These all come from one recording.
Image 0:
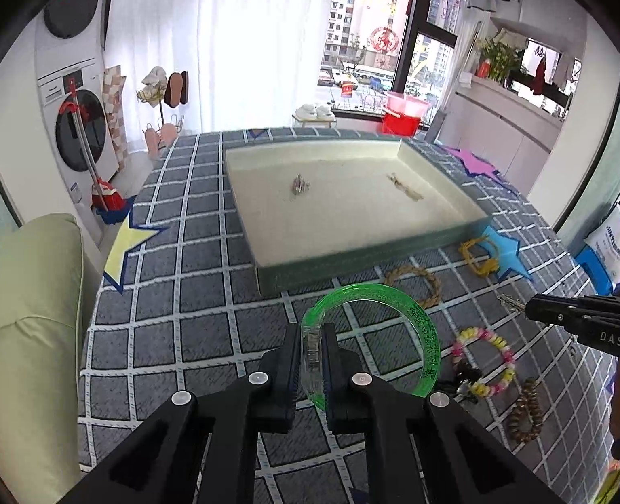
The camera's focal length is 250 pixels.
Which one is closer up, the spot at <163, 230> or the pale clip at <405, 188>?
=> spot at <163, 230>
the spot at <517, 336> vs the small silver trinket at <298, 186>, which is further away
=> small silver trinket at <298, 186>
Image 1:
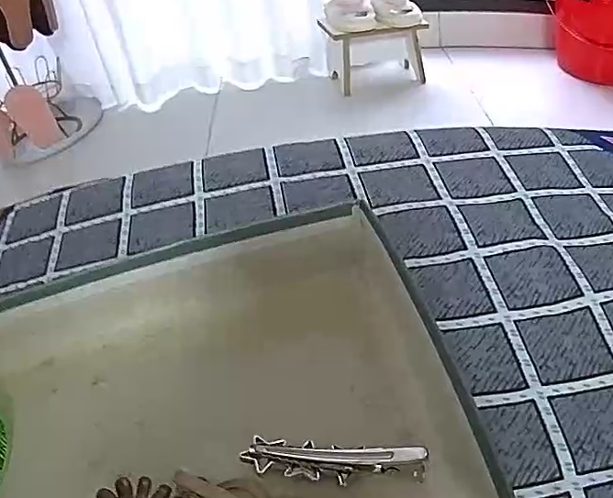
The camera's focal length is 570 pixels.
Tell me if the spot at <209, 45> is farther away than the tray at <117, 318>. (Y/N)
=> Y.
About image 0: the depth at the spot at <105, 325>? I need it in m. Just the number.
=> 0.147
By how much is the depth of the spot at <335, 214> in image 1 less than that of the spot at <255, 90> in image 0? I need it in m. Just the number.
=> 1.222
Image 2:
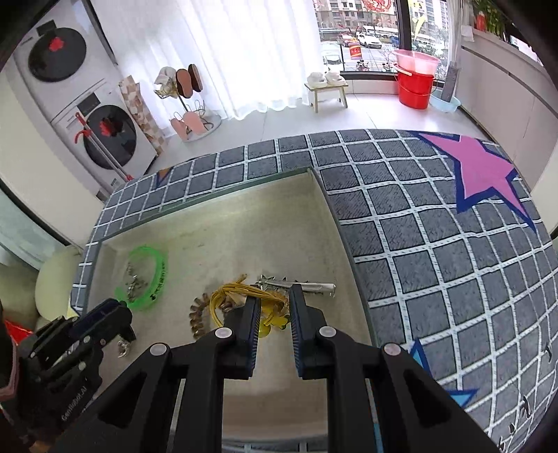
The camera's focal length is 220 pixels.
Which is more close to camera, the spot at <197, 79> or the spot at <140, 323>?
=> spot at <140, 323>
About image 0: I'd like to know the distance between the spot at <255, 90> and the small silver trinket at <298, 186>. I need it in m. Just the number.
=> 1.638
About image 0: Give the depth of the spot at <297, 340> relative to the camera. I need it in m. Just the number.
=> 0.100
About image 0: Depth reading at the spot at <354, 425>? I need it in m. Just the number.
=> 0.059
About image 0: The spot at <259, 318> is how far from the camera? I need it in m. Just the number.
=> 0.173
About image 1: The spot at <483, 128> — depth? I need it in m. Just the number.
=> 0.336
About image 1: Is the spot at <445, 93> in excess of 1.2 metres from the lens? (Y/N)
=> Y.
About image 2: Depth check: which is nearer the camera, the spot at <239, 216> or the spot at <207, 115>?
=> spot at <239, 216>
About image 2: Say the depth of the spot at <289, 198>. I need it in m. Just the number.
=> 0.205
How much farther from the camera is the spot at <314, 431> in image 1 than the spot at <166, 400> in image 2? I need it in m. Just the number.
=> 0.144
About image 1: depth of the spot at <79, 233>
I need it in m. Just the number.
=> 0.309
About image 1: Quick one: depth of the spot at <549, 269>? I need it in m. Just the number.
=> 0.244
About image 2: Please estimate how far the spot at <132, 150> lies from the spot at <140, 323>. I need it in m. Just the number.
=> 1.620
